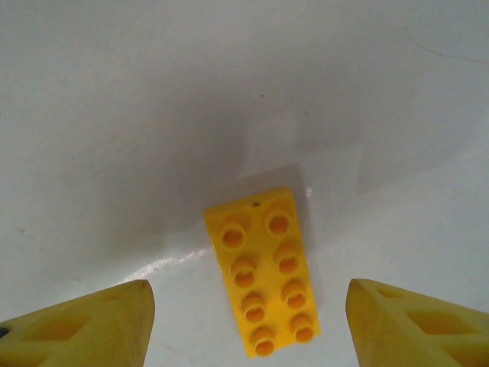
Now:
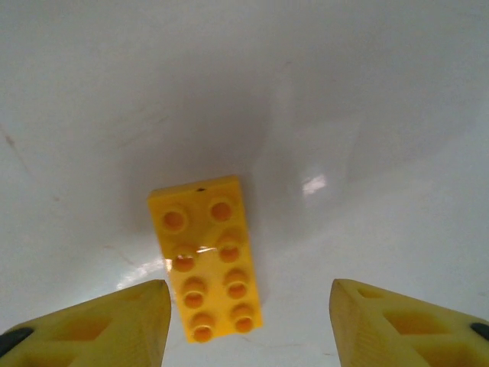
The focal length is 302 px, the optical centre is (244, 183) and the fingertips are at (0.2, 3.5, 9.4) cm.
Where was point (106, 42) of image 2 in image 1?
[77, 73]
